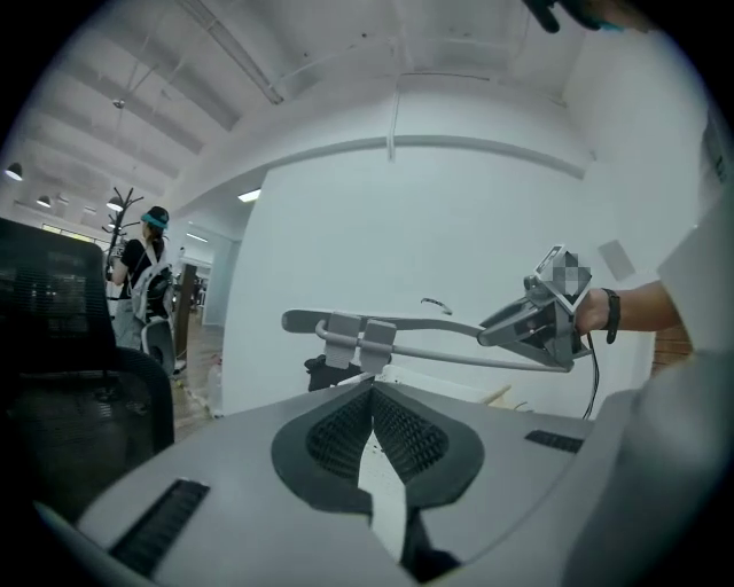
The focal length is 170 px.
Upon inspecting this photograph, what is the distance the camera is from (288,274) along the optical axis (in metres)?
0.918

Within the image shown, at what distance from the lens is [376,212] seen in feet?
2.712

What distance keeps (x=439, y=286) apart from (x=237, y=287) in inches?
49.49

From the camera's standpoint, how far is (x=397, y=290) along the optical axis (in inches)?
29.53

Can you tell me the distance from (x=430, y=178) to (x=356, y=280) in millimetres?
659

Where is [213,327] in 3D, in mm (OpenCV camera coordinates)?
(-3923, 801, 3424)

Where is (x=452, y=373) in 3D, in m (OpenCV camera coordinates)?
(0.331, 0.321, 0.642)

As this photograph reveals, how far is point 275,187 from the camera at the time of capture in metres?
1.075

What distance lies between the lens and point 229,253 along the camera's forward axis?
363.0cm

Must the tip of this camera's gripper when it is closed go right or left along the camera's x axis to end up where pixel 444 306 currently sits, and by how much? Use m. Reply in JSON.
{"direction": "right", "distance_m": 0.290}

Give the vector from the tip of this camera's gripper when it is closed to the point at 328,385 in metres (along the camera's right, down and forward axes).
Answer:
(-0.168, 0.285, 0.487)

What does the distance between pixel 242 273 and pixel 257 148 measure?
4.272ft

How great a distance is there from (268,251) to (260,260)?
0.085 m

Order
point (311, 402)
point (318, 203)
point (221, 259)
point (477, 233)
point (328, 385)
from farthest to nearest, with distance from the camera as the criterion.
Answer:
point (221, 259)
point (318, 203)
point (477, 233)
point (328, 385)
point (311, 402)

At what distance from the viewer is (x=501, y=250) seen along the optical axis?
0.652m

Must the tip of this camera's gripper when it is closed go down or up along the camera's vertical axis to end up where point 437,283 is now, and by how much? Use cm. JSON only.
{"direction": "up", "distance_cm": 10.2}

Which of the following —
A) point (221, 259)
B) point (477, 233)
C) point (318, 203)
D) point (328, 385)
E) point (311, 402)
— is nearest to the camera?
point (311, 402)

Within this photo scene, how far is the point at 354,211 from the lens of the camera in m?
0.859

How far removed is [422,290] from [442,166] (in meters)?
0.691

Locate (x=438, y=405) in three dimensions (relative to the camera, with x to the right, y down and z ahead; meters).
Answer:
(0.033, 0.054, 0.074)

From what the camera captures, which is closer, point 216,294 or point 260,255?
point 260,255

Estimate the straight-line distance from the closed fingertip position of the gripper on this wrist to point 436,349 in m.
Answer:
0.641

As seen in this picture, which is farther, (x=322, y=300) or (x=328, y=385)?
(x=322, y=300)

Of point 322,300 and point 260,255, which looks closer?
point 322,300

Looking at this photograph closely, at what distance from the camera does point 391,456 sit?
0.080 meters

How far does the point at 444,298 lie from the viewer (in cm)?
69.5

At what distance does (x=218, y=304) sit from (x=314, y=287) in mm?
4597
